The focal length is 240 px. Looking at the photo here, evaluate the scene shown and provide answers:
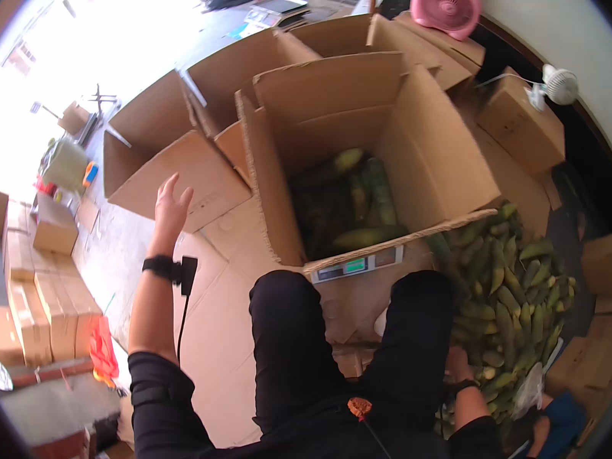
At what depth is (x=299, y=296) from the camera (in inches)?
17.16

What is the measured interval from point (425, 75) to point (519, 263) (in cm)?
91.8

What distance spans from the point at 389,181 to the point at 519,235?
0.780 m

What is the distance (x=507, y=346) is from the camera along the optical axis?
60.7 cm

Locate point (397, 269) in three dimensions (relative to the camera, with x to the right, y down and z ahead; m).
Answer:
(0.339, 0.149, 0.823)

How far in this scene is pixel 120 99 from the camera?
127.7 cm

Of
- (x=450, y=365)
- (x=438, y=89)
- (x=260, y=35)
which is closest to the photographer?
(x=438, y=89)

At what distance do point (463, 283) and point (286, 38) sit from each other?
1.039m

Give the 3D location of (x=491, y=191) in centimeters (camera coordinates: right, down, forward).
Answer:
(29.8, -6.1, 28.9)

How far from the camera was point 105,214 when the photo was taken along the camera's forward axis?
1071mm

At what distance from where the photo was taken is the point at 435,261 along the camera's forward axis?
82.4cm

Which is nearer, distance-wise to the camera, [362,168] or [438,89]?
[438,89]

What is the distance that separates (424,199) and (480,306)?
1.897 feet

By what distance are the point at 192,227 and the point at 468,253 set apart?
116.3cm

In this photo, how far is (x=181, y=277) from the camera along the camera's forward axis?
35.5cm

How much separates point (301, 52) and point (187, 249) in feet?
2.790

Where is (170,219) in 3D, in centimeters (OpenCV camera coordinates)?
(-23.0, -1.7, 35.3)

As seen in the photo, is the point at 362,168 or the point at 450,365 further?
the point at 362,168

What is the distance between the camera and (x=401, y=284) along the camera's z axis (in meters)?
0.446

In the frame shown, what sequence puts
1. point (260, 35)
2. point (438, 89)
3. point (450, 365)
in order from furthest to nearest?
1. point (260, 35)
2. point (450, 365)
3. point (438, 89)

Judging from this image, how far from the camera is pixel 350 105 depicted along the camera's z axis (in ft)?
1.591

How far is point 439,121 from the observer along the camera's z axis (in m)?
0.355
